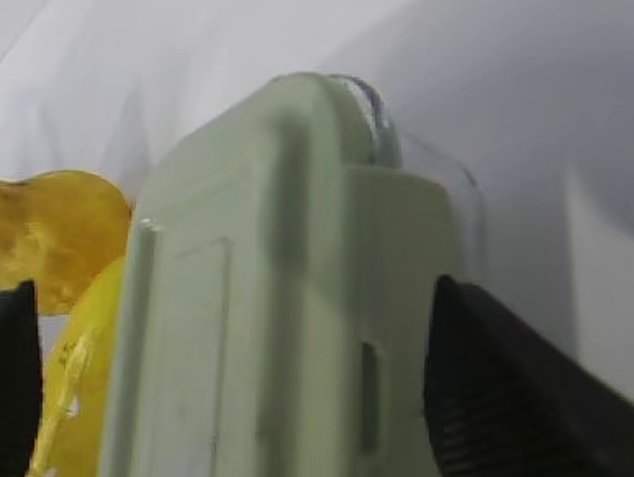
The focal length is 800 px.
[request] What's the distance to the point at (415, 335) from the camera position (centimeters)? Leave out the unit.
[reply] 14.8
[request] Using depth, how far is the point at (131, 117) from the point at (595, 423) (centimeters)? Leave out the unit.
[reply] 36.0
[request] Depth reading at the point at (205, 248) (centimeters)? Leave out the unit.
[reply] 18.4
[request] Could you estimate how far the point at (280, 233) is from the camera (centimeters)? Leave out the unit.
[reply] 15.7
[request] Please verify whether the lens is less than 30 cm from the point at (303, 359). True or false?
[reply] true
[request] How far is the point at (131, 117) from where the picture was taken (centimeters)? Leave out the unit.
[reply] 41.3
[request] Give me the range from the camera to the point at (595, 423). Answer in centimeters. Leave out the unit.
[reply] 8.5
[request] the depth at the point at (174, 112) (centimeters)? Leave out the unit.
[reply] 36.7
